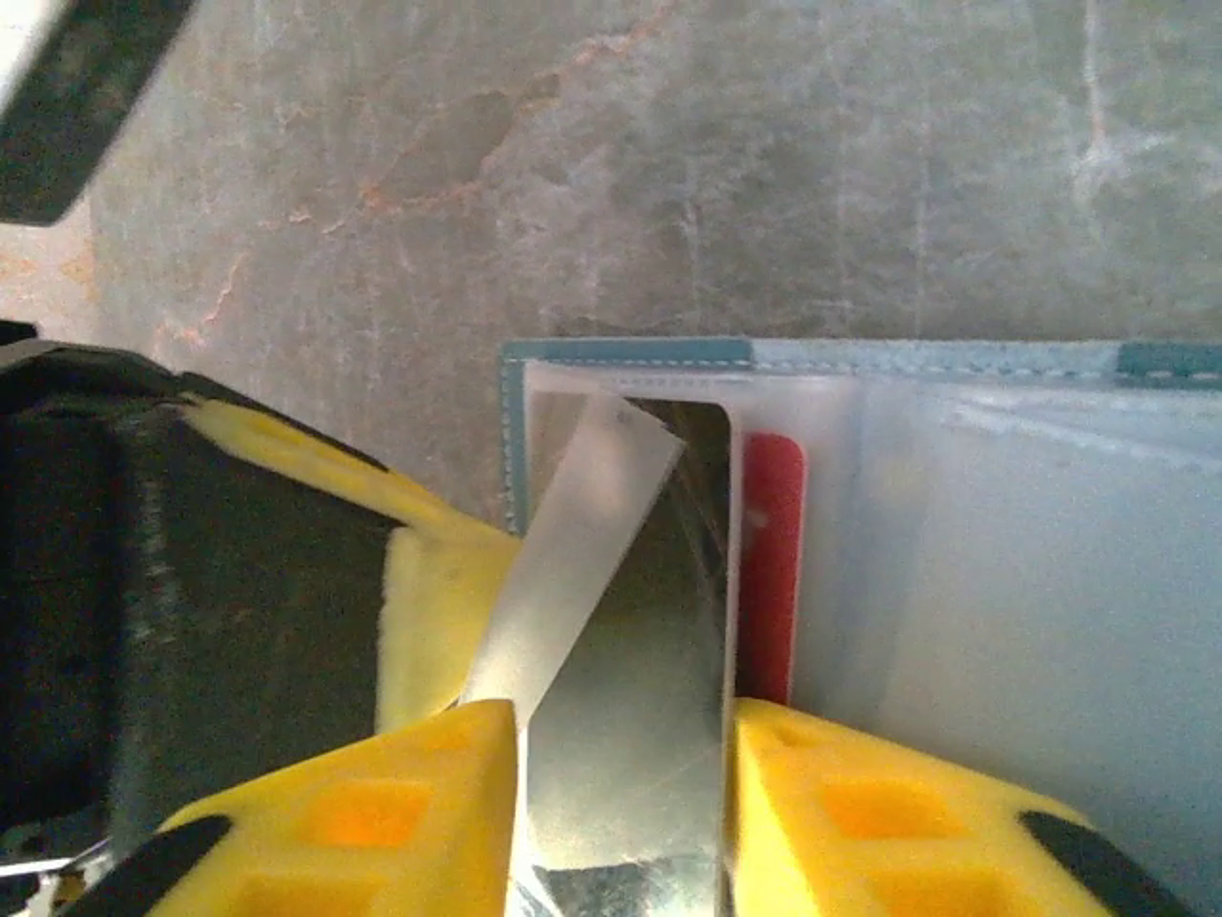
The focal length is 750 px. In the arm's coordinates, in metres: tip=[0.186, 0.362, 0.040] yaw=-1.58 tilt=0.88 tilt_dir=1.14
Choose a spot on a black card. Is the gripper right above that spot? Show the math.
Black card: pixel (650, 631)
Spot straight below the gripper: (625, 731)
Error right in the image ≈ 0.001 m
Error up in the image ≈ 0.013 m
Image right, in the arm's axes = (cos(yaw), sin(yaw)) = (cos(-1.58), sin(-1.58)) = (-0.009, -1.000)
Image up, in the arm's axes = (-sin(yaw), cos(yaw)) = (1.000, -0.009)
Move = error right × image right + error up × image up = 0.001 × (-0.009, -1.000) + 0.013 × (1.000, -0.009) = (0.013, -0.001) m
Goal = tip + move = (0.186, 0.362) + (0.013, -0.001) = (0.199, 0.361) m
Length of the move = √(0.013² + (-0.001)²) = 0.013 m
Lined up (within 0.02 m)? 0.013 < 0.02, so yes
